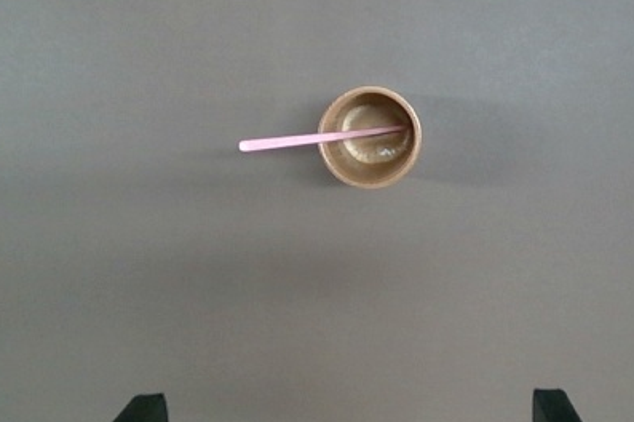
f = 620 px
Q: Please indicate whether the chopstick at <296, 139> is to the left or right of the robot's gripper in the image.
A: left
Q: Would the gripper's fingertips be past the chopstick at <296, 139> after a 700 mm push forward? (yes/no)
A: yes
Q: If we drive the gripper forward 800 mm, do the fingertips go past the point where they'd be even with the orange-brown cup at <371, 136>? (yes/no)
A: yes
